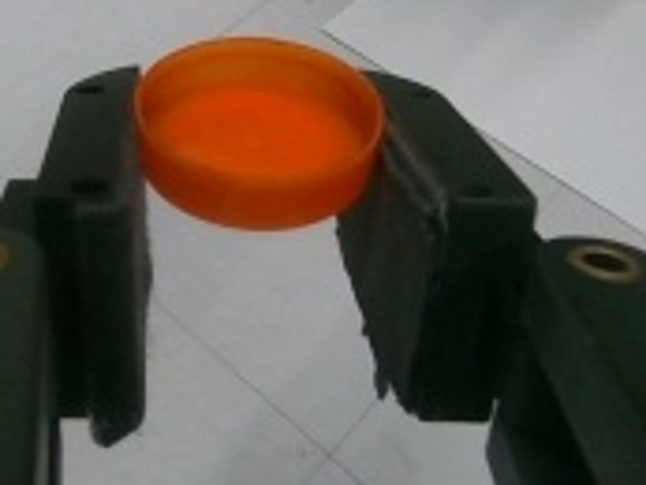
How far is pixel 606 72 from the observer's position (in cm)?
22.2

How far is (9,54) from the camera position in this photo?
204mm

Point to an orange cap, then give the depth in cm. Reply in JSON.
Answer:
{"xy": [259, 128], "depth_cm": 10.7}

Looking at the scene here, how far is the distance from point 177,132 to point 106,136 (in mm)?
14

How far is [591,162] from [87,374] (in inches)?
6.04

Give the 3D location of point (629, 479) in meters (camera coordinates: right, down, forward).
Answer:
(0.023, 0.018, 0.066)

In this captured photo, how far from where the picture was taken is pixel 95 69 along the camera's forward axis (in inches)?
8.08

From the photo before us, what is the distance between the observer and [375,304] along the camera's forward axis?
106mm

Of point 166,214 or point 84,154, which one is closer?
point 84,154

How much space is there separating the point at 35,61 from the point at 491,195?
154 millimetres

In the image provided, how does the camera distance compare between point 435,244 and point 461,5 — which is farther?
point 461,5

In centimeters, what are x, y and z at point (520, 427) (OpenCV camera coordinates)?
(2.0, 1.9, 8.9)

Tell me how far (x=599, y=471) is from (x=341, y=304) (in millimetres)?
109

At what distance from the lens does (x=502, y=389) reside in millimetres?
94

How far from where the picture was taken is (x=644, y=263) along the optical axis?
86mm

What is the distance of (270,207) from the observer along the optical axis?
3.86 inches

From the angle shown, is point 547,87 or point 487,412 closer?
point 487,412

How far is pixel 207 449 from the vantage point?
6.23 inches
